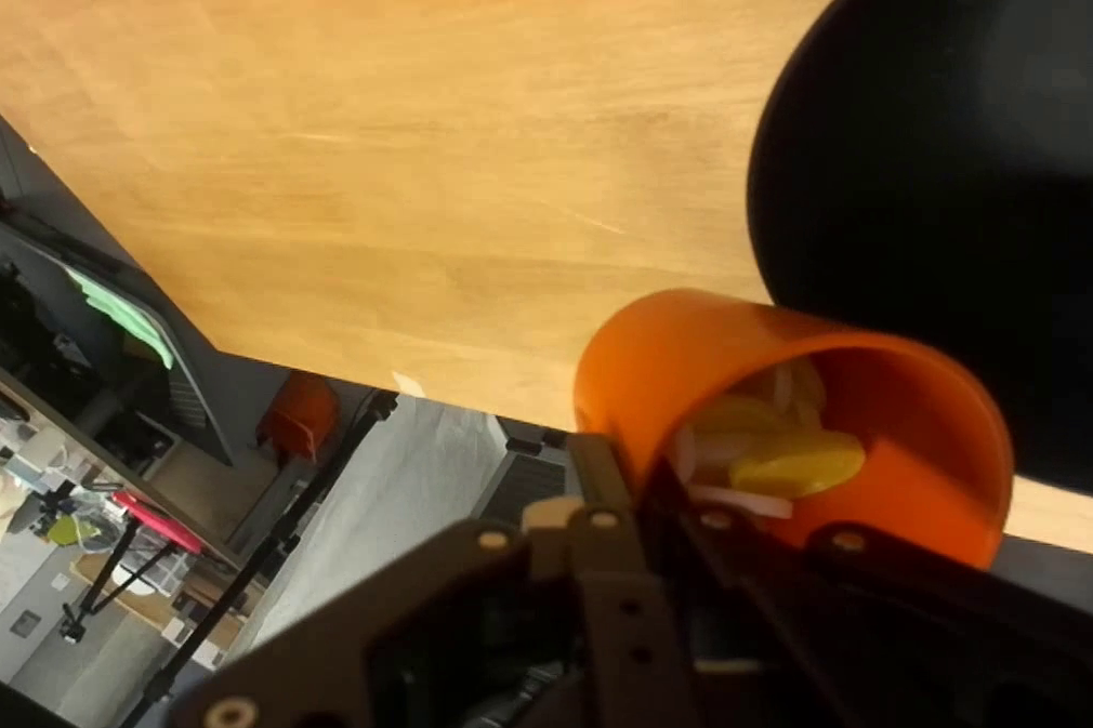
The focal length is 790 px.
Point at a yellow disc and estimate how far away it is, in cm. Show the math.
Location: (797, 463)
Edge pixels: (728, 471), (864, 456)
Apparent span = sqrt((864 - 728)**2 + (471 - 456)**2) = 137 px
Physical span ~ 3.0 cm
Depth = focal length * physical span / apparent span = 790 * 3.0 / 137 = 17.3 cm
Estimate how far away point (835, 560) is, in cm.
11.6
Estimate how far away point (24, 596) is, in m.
4.47
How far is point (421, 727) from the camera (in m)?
0.11
